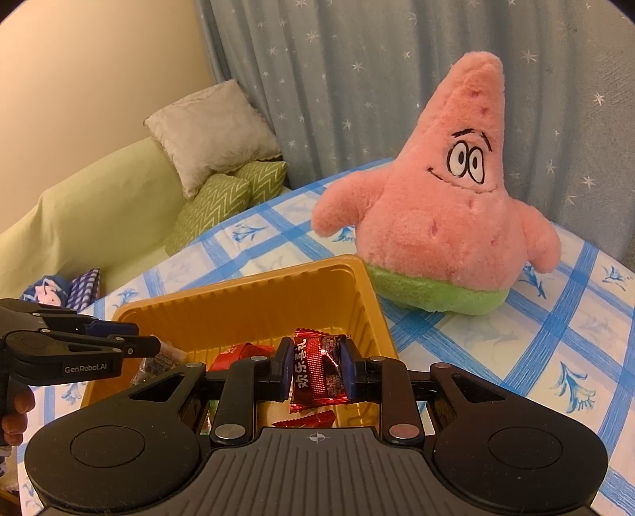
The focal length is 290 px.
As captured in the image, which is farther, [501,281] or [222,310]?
[222,310]

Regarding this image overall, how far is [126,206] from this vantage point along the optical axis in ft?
3.275

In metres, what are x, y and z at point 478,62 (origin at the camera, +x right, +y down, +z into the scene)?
(0.128, -0.169, 0.165)

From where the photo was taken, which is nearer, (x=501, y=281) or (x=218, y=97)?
(x=501, y=281)

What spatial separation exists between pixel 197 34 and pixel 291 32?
718 mm

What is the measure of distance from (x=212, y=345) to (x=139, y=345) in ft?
0.332

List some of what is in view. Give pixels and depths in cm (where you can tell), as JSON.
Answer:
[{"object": "packet", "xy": [159, 359]}, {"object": "red candy wrapper", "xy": [316, 371], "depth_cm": 12.8}, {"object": "golden plastic tray", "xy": [238, 286], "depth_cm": 27.1}, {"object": "pink star plush", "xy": [437, 222], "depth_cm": 20.7}]

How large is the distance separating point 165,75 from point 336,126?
3.214 ft

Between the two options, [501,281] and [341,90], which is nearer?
[501,281]

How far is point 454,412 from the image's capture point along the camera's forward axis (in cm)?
6.3

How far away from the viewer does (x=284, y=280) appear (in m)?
0.270

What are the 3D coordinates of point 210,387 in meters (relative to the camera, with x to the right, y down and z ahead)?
(-0.034, 0.036, 0.086)

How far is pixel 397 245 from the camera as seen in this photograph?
22.8 centimetres

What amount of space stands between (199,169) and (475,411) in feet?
3.555

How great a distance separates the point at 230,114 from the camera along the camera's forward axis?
1.018 metres

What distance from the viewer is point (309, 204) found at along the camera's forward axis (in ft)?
1.665

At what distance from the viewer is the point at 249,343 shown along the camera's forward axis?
0.886 ft

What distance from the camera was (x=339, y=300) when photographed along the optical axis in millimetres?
277
